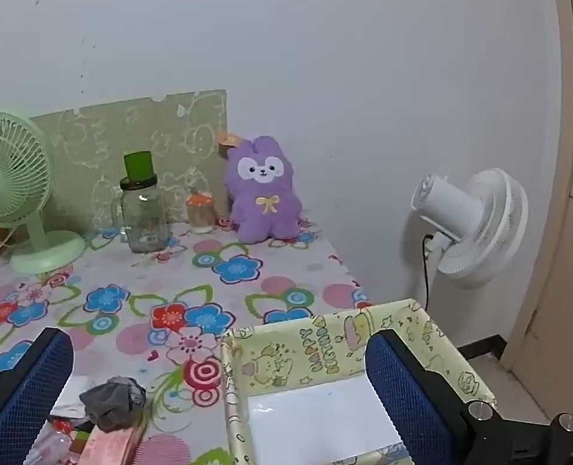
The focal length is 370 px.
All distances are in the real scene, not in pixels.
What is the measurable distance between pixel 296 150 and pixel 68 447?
711 millimetres

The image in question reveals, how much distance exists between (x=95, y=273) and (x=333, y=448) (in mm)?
505

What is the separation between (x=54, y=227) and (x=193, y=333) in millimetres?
525

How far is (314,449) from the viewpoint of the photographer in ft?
0.968

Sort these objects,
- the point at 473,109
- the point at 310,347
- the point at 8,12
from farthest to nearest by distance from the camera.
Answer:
the point at 473,109 → the point at 8,12 → the point at 310,347

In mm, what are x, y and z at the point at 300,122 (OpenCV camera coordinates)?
(36, -241, 785)

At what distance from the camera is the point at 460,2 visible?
2.450 ft

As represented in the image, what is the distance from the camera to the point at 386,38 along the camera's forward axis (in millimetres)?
751

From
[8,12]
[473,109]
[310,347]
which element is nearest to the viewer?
[310,347]

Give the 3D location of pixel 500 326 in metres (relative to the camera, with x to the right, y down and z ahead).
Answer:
(0.894, 0.374, 1.280)

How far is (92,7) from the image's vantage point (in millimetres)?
572

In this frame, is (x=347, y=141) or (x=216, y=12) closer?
(x=216, y=12)

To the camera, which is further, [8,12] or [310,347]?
[8,12]

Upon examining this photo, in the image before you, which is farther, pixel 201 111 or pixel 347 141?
pixel 347 141

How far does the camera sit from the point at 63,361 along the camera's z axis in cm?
8.8

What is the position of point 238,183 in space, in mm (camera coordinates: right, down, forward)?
(-93, -96, 705)

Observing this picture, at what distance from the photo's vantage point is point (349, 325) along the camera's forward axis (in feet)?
1.121

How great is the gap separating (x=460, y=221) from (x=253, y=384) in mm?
619

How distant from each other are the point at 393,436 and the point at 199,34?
0.751 m

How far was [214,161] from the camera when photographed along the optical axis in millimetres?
774

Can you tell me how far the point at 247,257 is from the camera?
2.117 feet

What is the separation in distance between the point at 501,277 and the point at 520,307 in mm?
199

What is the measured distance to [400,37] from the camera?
0.756 metres
